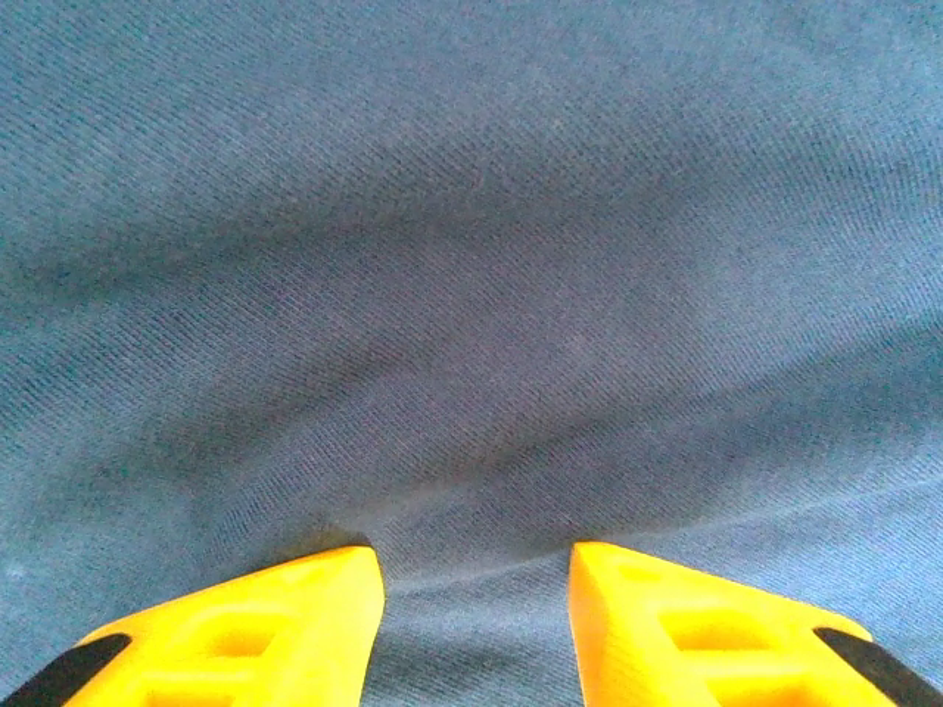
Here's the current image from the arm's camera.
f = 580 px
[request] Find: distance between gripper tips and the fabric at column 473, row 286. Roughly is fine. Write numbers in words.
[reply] Two inches.
